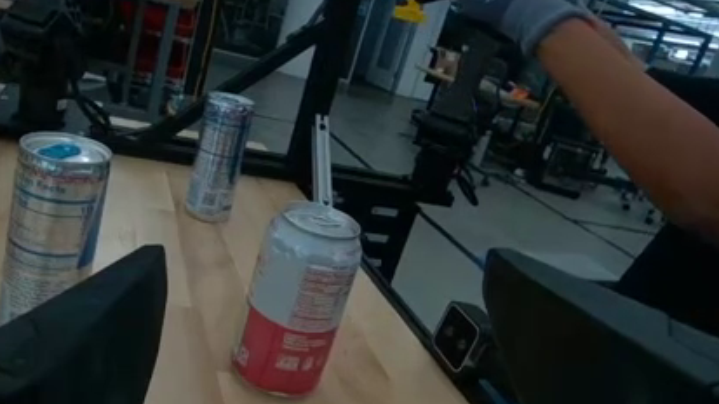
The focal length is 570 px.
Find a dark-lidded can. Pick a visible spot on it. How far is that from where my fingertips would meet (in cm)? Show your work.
Where the fingertips would meet: pixel (339, 280), depth ≈ 11.0 cm
Dark-lidded can: pixel (227, 117), depth ≈ 59.9 cm
Forward = object depth − fingertip depth = 59.9 − 11.0 = 48.9 cm
Right of the fingertips ≈ -7.4 cm
Down from the fingertips ≈ -8.7 cm
Total distance = √(forward² + right² + down²) = √(48.9² + (-7.4)² + (-8.7)²) = 50.2 cm
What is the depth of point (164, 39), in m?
3.029
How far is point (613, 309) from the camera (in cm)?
7.8
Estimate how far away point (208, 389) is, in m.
0.374
